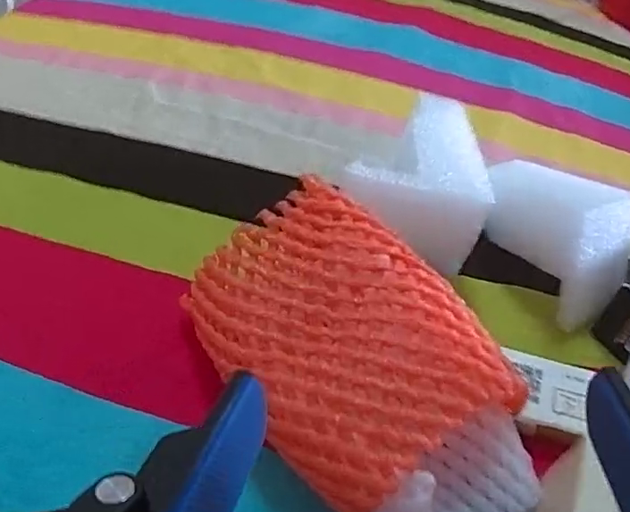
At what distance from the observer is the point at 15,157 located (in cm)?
28.5

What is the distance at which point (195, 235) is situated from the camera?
0.861 feet

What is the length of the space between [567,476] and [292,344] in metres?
0.099

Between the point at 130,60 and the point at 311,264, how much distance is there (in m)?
0.261

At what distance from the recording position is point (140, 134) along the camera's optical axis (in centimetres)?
31.1

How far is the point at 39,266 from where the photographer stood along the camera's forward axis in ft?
0.777

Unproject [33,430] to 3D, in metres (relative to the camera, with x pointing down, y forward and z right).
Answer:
(0.066, 0.185, -0.111)

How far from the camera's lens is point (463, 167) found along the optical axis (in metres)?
0.243

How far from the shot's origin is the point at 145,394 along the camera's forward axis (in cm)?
20.3

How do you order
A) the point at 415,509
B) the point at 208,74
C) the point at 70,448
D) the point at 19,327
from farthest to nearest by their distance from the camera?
the point at 208,74 > the point at 19,327 > the point at 70,448 > the point at 415,509

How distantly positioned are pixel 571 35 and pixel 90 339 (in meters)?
0.568

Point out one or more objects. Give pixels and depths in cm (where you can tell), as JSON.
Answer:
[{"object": "orange foam net", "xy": [339, 330]}, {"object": "white net", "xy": [474, 482]}, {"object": "striped tablecloth", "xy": [71, 151], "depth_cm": 29.4}]

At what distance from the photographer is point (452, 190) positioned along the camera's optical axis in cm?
23.1

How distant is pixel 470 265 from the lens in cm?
27.2

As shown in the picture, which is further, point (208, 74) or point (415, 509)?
point (208, 74)

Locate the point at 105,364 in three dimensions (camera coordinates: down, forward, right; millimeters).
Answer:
(43, 210, -86)

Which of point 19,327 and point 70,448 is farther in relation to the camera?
point 19,327

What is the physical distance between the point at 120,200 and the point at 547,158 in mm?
275
